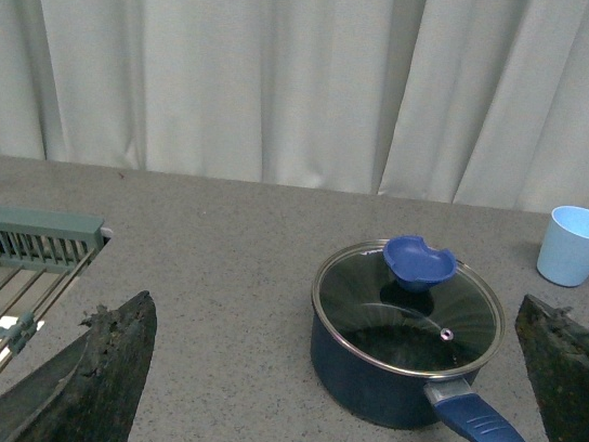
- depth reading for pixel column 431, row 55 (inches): 23
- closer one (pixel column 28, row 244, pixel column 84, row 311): pixel column 84, row 311
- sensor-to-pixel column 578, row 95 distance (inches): 24
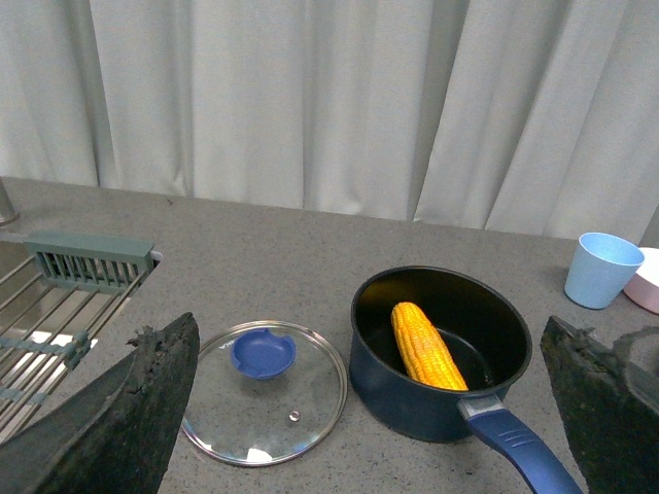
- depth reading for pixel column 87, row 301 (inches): 24
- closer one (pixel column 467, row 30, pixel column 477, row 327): pixel column 477, row 327
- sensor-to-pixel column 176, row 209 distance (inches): 28
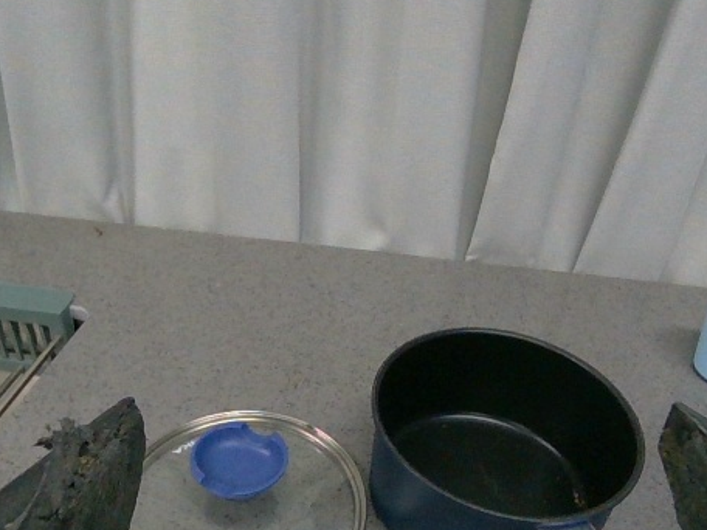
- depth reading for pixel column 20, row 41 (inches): 26
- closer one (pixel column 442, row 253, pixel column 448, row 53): pixel column 448, row 53
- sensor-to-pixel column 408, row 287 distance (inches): 26
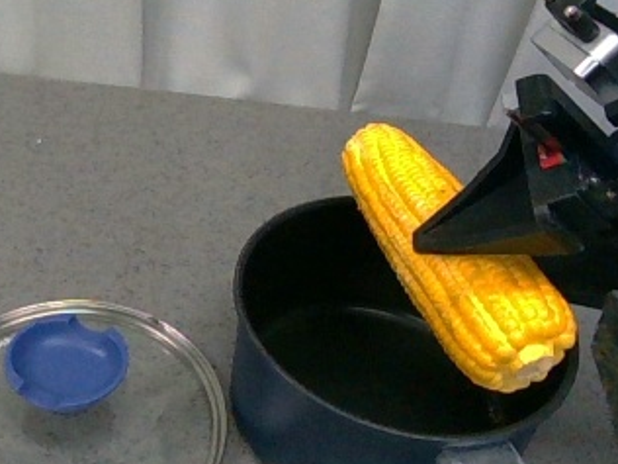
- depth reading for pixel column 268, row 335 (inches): 19
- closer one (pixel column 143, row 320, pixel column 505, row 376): pixel column 505, row 376
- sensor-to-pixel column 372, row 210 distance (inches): 14
